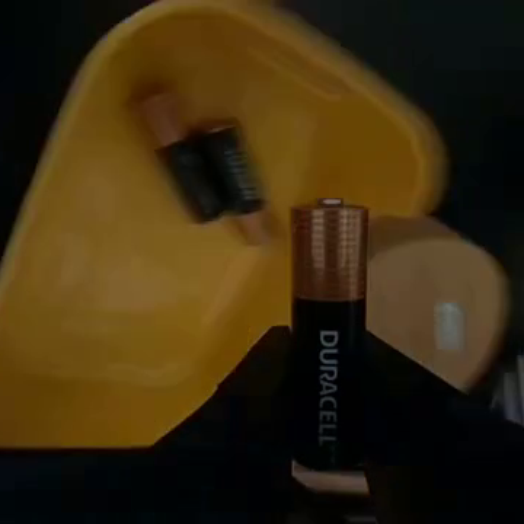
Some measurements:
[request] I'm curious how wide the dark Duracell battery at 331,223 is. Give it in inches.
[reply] 0.6in or so.
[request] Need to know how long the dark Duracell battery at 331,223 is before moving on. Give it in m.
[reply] 0.053m.
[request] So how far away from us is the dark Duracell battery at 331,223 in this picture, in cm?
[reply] Roughly 9.0cm.
